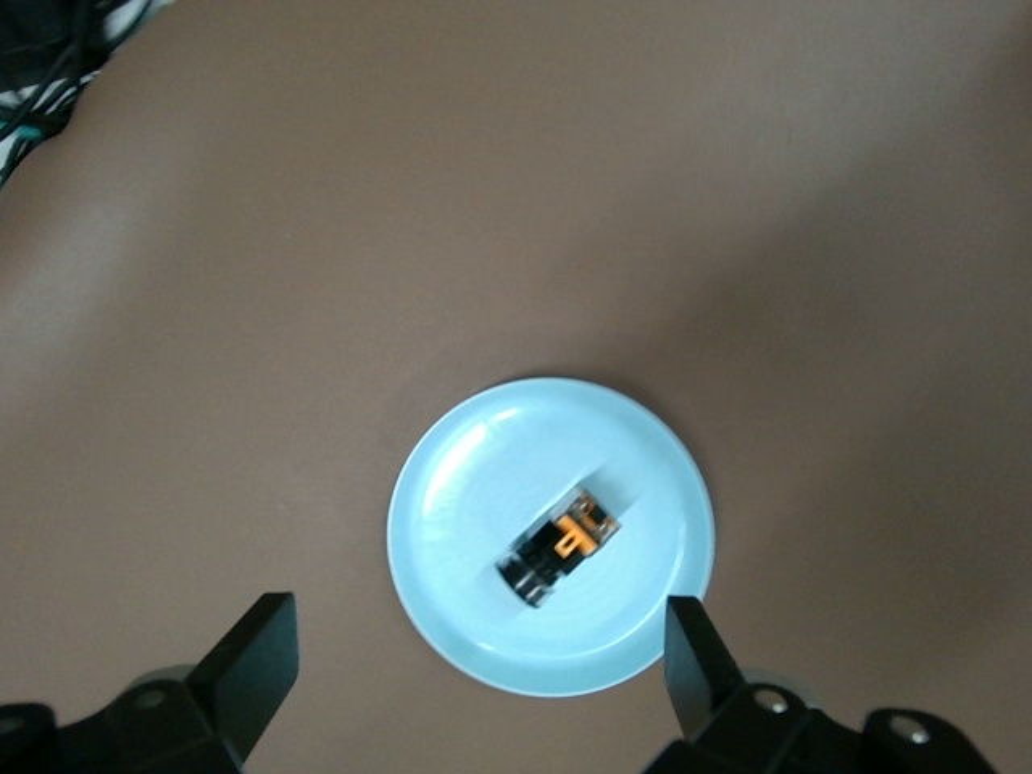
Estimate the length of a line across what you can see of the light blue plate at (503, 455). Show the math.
Real span ≈ 18.6 cm
Edges: (456, 666), (639, 405)
Apparent span = √((639 - 456)² + (666 - 405)²) = 319 px
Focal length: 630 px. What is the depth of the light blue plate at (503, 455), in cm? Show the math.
Distance from the camera = focal length × real span / apparent span = 630 × 18.6 / 319 = 36.7 cm
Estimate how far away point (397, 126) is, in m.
0.361
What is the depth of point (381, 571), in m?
0.383
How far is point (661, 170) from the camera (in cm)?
35.3
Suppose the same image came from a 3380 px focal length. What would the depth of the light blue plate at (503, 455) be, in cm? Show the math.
Distance from the camera = focal length × real span / apparent span = 3380 × 18.6 / 319 = 197.1 cm
